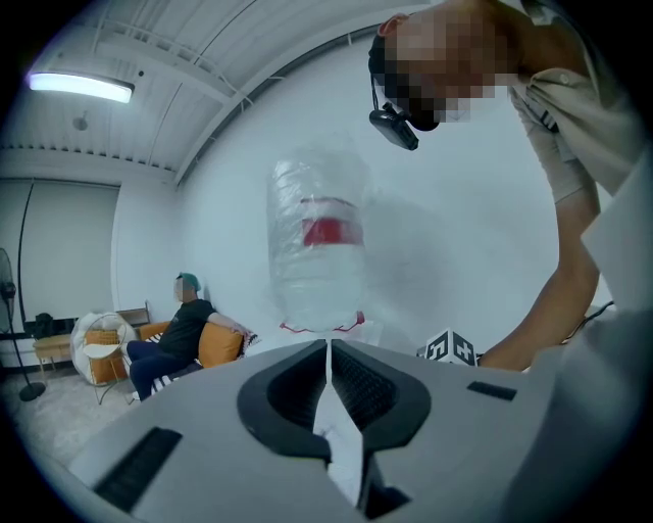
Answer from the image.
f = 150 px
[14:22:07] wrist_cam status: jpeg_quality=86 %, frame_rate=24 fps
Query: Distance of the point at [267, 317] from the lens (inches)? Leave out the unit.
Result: 32
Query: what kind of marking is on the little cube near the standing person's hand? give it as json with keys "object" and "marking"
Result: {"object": "cube", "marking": "black and white square tag pattern"}
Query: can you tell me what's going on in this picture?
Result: a gripper camera looks out over its dark jaws at a clear plastic-looking item with a red band, while one person leans in from the right and another sits in the background of a white room.
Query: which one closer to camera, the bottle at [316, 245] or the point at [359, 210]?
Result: bottle at [316, 245]
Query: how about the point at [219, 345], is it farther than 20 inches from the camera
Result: Yes
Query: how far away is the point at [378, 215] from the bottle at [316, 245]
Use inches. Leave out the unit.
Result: 14
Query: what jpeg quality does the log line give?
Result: the log gives a jpeg quality of 86 %.
